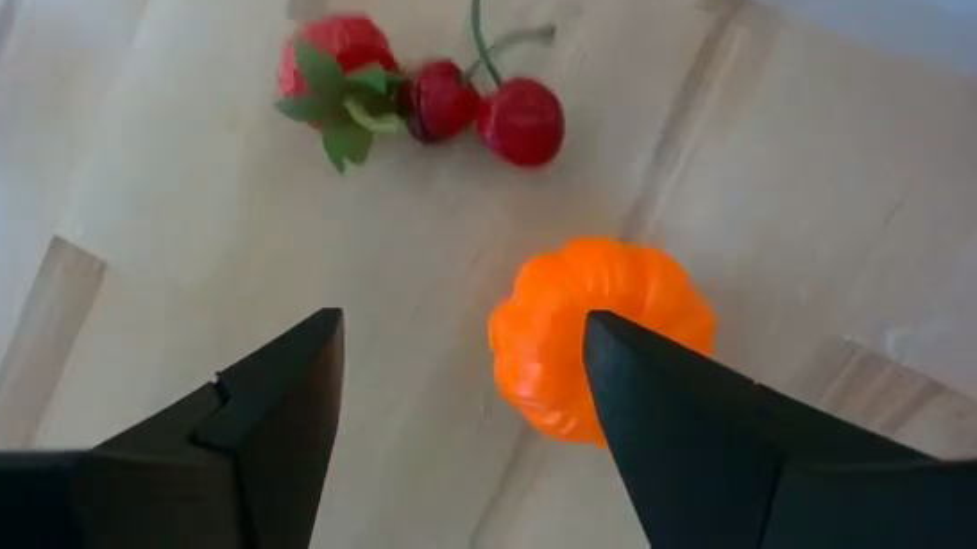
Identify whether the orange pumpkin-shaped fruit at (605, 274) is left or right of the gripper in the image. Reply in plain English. Relative to the end effector, the orange pumpkin-shaped fruit at (605, 274) falls on the right.
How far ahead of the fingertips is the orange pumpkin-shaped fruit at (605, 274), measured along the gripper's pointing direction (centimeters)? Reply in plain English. The approach depth from the fingertips to the orange pumpkin-shaped fruit at (605, 274) is about 2.4 cm.
